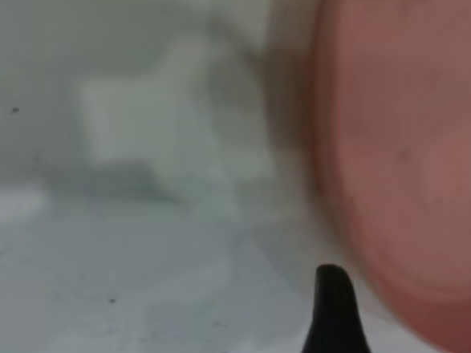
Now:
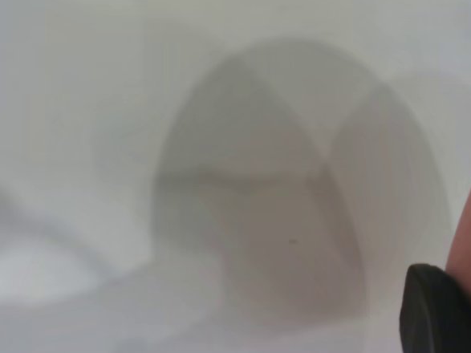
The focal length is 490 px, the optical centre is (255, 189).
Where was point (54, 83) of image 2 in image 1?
out of view
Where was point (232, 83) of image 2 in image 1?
out of view
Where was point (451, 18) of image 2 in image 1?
out of view
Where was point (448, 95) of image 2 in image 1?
out of view
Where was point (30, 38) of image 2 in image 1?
out of view
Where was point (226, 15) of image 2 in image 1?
out of view
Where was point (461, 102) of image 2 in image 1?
out of view
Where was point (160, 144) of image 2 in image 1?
out of view
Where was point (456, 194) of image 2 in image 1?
out of view
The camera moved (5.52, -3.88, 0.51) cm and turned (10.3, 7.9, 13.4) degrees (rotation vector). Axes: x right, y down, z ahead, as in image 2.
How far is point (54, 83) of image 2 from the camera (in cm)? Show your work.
In image 1: out of view, so can't triangulate
Estimated depth ≈ 16.1 cm
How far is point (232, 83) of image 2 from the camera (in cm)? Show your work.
In image 1: out of view, so can't triangulate
Estimated depth ≈ 20.5 cm
